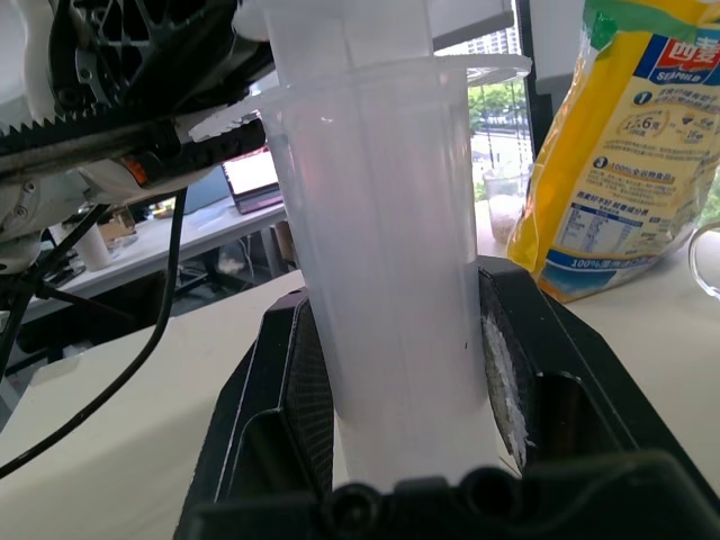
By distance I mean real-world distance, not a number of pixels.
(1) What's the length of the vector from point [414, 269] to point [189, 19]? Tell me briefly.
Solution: That's roughly 6.2 centimetres.
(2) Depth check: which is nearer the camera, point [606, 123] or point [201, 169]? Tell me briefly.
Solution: Point [201, 169] sits closer.
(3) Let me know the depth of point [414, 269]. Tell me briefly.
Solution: Its depth is about 7.4 centimetres.
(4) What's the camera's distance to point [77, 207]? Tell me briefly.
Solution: 20.0 centimetres.
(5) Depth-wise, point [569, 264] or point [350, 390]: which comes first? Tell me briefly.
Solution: Point [350, 390].
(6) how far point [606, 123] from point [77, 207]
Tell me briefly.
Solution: approx 33.1 centimetres
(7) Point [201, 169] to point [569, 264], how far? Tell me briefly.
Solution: Just about 32.3 centimetres.
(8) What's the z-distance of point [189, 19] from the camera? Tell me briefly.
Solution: Depth: 8.1 centimetres.
